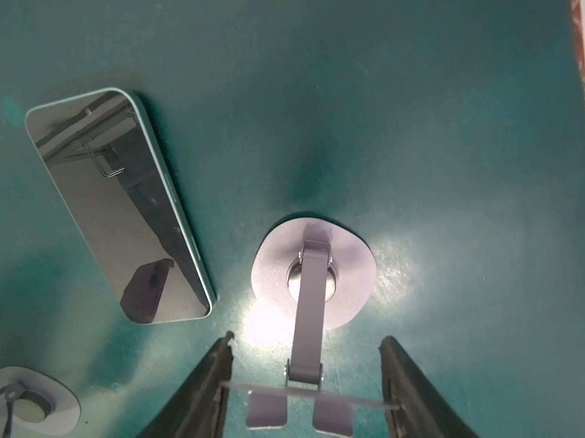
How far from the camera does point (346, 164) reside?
0.142 m

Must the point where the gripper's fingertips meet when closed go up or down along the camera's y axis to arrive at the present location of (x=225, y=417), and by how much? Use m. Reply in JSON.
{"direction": "down", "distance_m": 0.019}

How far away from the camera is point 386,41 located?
119 millimetres

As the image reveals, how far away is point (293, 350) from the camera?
12.6 cm

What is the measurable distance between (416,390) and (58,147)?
211 mm

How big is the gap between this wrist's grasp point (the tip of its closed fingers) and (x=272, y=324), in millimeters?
100

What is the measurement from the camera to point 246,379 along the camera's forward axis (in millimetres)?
214

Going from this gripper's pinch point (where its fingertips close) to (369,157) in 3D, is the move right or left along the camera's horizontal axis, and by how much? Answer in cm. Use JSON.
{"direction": "right", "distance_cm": 4.0}

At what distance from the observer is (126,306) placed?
0.193 meters

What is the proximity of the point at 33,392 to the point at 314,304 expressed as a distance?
11.55 inches

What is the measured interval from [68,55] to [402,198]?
0.204 m

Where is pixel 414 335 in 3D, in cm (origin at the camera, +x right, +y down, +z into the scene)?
(9.0, 8.0, 17.9)

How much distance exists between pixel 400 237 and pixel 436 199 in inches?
1.19

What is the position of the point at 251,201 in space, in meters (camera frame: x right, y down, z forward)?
(-0.025, -0.011, 0.157)

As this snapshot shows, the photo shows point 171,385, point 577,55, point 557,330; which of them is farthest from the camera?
point 171,385

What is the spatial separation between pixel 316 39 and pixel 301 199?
3.18 inches

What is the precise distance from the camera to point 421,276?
16.1cm

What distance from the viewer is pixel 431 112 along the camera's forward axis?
0.127 m

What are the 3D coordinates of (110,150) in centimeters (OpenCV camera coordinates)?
(-10.6, -3.8, 15.0)

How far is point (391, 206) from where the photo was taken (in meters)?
0.148

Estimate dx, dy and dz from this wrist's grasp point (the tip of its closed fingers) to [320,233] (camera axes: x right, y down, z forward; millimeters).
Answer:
(14, -39, 61)

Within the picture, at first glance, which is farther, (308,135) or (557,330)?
(557,330)

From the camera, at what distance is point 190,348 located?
209 millimetres

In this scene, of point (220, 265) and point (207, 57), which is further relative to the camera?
point (220, 265)

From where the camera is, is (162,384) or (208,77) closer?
(208,77)

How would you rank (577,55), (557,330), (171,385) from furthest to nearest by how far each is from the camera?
(171,385) > (557,330) > (577,55)
